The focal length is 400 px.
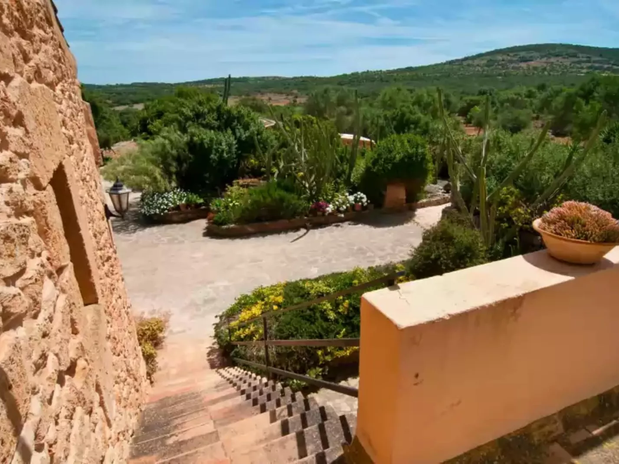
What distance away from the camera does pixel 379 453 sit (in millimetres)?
1758

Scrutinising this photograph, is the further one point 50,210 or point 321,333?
point 321,333

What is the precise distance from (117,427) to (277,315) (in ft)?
9.52

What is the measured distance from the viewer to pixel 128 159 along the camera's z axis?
11.9 metres

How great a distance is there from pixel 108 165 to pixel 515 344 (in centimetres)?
1262

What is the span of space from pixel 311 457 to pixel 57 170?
2.25 m

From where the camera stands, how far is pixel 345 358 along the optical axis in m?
5.09

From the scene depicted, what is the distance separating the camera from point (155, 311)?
6645mm

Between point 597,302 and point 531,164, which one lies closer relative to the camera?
point 597,302

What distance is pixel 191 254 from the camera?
8.90 m

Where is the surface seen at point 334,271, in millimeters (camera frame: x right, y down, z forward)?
(491, 782, 7829)

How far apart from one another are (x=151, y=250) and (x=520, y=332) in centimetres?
860

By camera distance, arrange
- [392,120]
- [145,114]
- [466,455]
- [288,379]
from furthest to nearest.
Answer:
[145,114]
[392,120]
[288,379]
[466,455]

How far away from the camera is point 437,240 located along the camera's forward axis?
5.35 metres

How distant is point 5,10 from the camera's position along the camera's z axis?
181 centimetres

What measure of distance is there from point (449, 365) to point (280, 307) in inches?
167

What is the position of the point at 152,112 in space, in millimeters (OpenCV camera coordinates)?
(-8050, -6131, 20752)

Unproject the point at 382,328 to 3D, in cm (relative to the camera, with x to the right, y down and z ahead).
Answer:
(30, 39, 160)

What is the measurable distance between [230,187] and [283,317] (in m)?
7.26

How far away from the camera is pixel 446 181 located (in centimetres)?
1447

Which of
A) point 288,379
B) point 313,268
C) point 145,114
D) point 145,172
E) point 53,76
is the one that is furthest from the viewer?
point 145,114

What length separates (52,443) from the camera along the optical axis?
59.1 inches

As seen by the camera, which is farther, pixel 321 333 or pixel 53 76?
pixel 321 333
